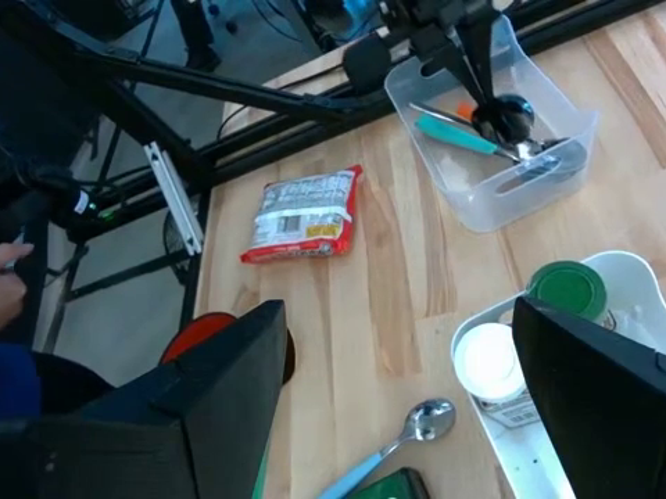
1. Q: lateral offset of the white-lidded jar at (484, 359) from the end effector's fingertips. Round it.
Right: 6 centimeters.
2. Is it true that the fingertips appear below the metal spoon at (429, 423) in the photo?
Nope.
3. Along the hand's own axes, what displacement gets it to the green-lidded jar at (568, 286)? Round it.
Right: 11 centimeters, down: 6 centimeters and forward: 14 centimeters.
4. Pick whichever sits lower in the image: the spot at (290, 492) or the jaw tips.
The spot at (290, 492).
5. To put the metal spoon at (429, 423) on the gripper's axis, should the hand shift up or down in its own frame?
Down.
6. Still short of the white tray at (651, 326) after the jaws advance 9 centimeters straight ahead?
Yep.
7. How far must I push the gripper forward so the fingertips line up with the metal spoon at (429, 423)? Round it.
19 centimeters.
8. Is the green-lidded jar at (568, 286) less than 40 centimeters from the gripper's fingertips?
Yep.
